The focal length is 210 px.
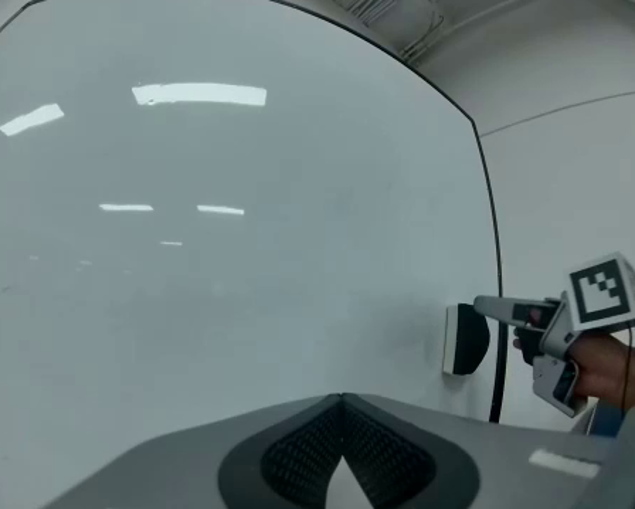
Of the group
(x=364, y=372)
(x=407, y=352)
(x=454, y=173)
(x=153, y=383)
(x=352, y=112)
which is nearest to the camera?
(x=153, y=383)

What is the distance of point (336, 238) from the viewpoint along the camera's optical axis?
0.23 metres

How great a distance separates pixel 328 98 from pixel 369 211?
0.18 m

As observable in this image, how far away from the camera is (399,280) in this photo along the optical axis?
260 millimetres

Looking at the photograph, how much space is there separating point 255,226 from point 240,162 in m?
0.07

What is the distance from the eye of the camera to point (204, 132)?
19.8cm

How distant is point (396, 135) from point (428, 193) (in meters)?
0.11

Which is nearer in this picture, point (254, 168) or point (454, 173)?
point (254, 168)

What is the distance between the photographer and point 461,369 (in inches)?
9.98

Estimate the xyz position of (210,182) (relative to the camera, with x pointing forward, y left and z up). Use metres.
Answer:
(0.191, 0.099, 0.068)

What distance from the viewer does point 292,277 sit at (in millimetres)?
203

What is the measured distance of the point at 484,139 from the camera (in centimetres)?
101.2

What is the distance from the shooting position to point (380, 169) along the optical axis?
0.943 ft

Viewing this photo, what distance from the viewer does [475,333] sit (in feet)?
0.88

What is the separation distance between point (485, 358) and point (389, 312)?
12.20 inches

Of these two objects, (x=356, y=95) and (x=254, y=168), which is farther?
(x=356, y=95)

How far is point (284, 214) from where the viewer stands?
0.21m

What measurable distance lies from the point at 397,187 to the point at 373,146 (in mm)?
69

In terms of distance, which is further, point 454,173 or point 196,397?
point 454,173

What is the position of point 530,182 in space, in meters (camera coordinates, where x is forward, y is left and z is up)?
(0.771, -1.048, 0.421)

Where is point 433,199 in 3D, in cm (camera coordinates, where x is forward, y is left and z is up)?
(33.0, -19.1, 9.9)

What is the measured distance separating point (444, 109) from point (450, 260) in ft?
1.36

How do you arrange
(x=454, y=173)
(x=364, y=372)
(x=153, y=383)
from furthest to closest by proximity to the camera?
(x=454, y=173) > (x=364, y=372) > (x=153, y=383)
